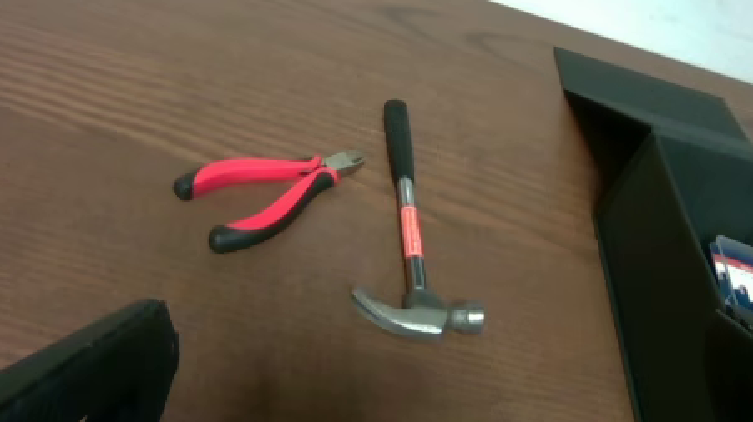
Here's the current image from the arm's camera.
Q1. By how much should the gripper move forward to bring its tips level with the pliers?
A1. 8.1 in

Q2. In which direction and by how much should the end effector translate sideways to align with the hammer?
A2. 0.4 in left

Q3. side-to-side offset of the pliers from fingertips
A3. 2.7 in left

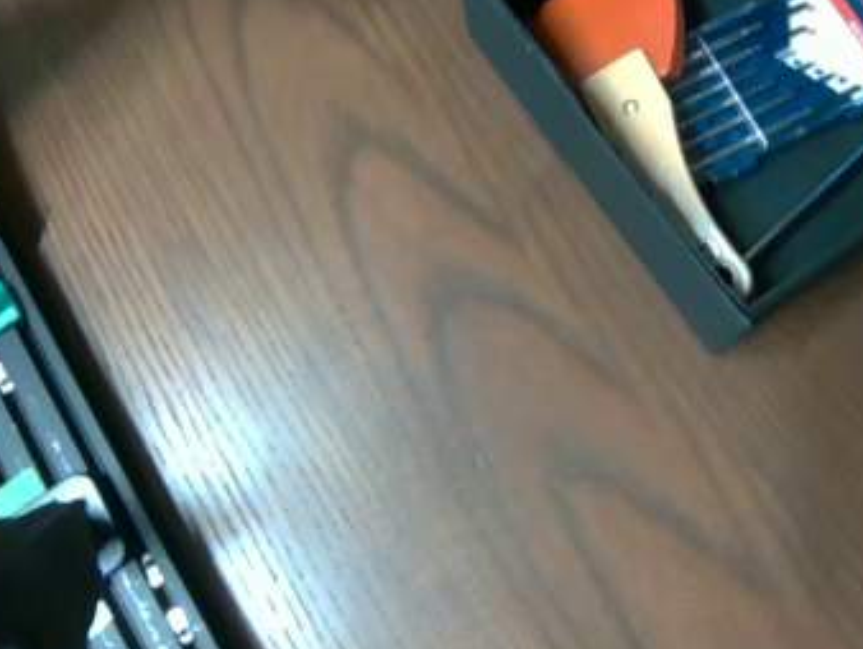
Q4. By how much should the gripper move forward to bring its tips level with the cream handle?
A4. 12.0 in

Q5. In which direction and by how much should the end effector translate sideways to align with the cream handle?
A5. 2.4 in right

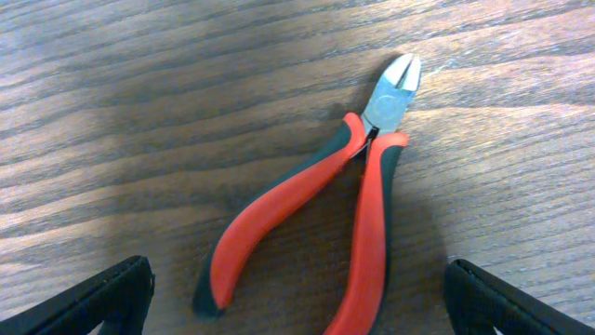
Q6. By how much should the gripper move forward to bring its tips level with the pliers?
A6. 1.0 in

Q7. In which direction and by how much should the end effector translate sideways to align with the pliers?
A7. 0.9 in right

